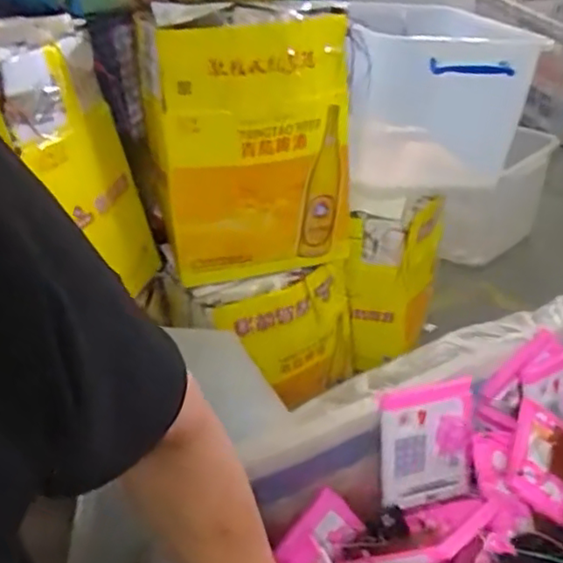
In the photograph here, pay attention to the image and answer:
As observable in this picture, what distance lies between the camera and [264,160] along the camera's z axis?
1004 mm

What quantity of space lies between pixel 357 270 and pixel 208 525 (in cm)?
96.7

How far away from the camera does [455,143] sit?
5.486ft

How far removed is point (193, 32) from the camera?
0.906m

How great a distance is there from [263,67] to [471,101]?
0.781 meters

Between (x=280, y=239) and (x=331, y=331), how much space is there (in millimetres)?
245

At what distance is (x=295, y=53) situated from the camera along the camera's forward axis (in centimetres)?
92.2

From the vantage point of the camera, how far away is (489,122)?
1556 mm

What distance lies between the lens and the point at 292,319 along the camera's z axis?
3.730 feet

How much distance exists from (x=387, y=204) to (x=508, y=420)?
0.527 m

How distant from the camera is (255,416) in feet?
2.874

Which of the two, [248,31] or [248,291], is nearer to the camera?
[248,31]

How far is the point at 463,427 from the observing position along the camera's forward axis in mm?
840

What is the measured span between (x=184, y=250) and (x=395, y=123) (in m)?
0.819

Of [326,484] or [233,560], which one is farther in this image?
[326,484]

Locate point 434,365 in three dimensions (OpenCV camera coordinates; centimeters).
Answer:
(20.8, 11.5, 87.7)

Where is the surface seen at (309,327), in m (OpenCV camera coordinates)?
(0.050, 0.081, 1.139)

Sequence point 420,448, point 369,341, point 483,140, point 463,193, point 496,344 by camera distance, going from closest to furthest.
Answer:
point 420,448
point 496,344
point 369,341
point 483,140
point 463,193

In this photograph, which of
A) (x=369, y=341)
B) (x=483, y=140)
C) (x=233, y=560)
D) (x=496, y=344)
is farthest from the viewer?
(x=483, y=140)

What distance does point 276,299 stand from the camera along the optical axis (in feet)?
3.739

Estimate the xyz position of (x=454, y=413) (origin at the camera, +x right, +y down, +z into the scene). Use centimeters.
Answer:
(22.6, 17.3, 84.4)

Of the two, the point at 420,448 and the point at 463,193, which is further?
the point at 463,193

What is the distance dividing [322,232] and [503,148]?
0.736 m
